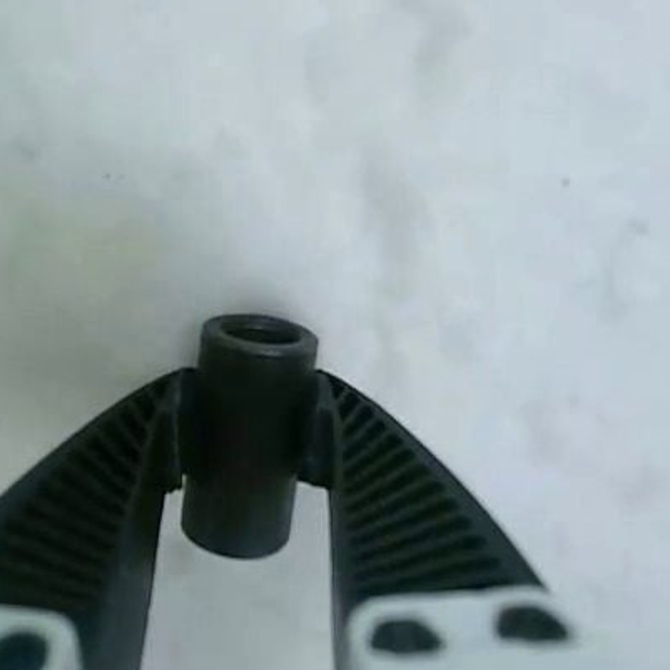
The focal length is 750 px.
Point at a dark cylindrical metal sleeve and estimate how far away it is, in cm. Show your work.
Location: (243, 426)
Edges: (222, 553), (264, 318)
Span in the image = sqrt((264 - 222)^2 + (553 - 318)^2) = 239 px
True span: about 3.9 cm
Depth = focal length * true span / span in the image = 750 * 3.9 / 239 = 12.2 cm
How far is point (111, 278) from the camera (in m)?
0.117
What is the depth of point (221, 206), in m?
0.112
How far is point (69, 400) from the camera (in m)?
0.127
